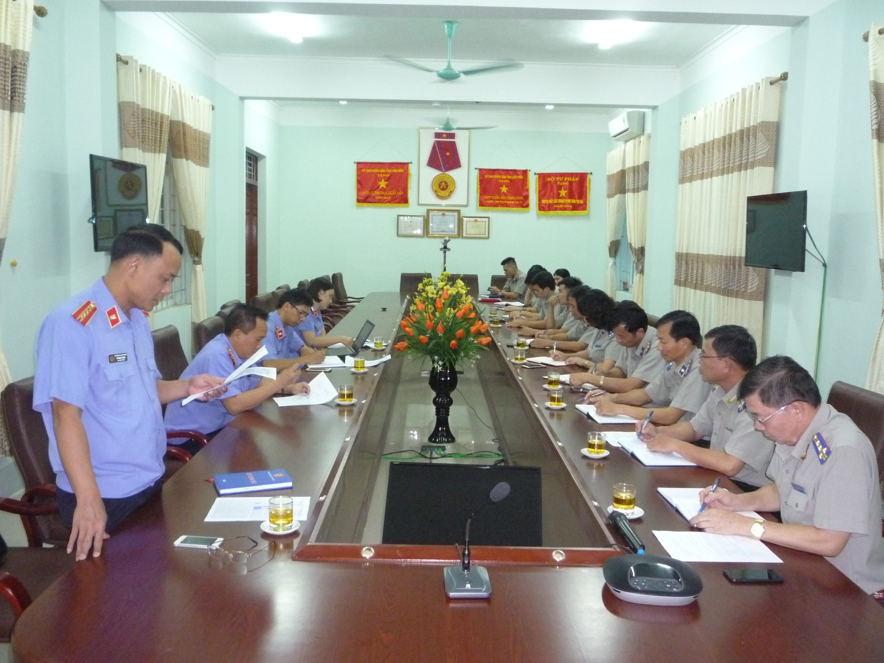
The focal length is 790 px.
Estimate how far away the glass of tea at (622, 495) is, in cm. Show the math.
Edge pixels: (624, 483), (624, 510)
Physical span across the line of sight: about 8.4 cm
Apparent span = 510 - 483 = 27 px
Distance from the camera = focal length * physical span / apparent span = 790 * 8.4 / 27 = 245.8 cm
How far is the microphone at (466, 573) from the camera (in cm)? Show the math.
Edge pixels: (498, 482), (476, 598)
Physical span across the line of sight: about 28.8 cm
Apparent span = sqrt((498 - 476)^2 + (598 - 482)^2) = 118 px
Distance from the camera = focal length * physical span / apparent span = 790 * 28.8 / 118 = 192.8 cm
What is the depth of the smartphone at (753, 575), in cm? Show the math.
Edge pixels: (724, 575), (780, 576)
Physical span across the line of sight: about 14.4 cm
Apparent span = sqrt((780 - 724)^2 + (576 - 575)^2) = 56 px
Distance from the camera = focal length * physical span / apparent span = 790 * 14.4 / 56 = 203.1 cm
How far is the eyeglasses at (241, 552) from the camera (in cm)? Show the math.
Edge pixels: (209, 548), (269, 560)
Physical span across the line of sight: about 16.3 cm
Apparent span = sqrt((269 - 209)^2 + (560 - 548)^2) = 61 px
Distance from the camera = focal length * physical span / apparent span = 790 * 16.3 / 61 = 211.1 cm
